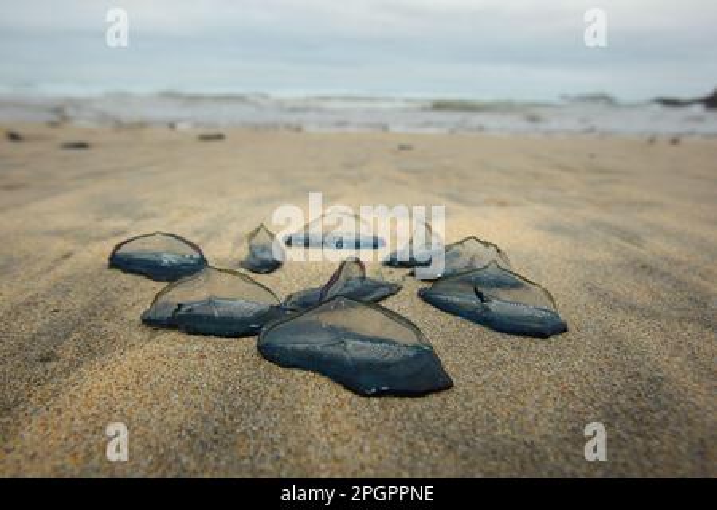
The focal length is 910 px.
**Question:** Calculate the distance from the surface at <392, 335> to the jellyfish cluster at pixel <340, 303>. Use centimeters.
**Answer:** About 2.4 centimetres.

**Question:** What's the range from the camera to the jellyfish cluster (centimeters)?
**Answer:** About 33.7 centimetres.

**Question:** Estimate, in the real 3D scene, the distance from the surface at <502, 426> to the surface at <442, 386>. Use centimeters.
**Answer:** About 2.8 centimetres.

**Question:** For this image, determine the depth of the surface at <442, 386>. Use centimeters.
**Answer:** About 31.7 centimetres.

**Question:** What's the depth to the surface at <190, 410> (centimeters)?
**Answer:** About 30.4 centimetres.

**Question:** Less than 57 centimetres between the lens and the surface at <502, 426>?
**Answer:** Yes.

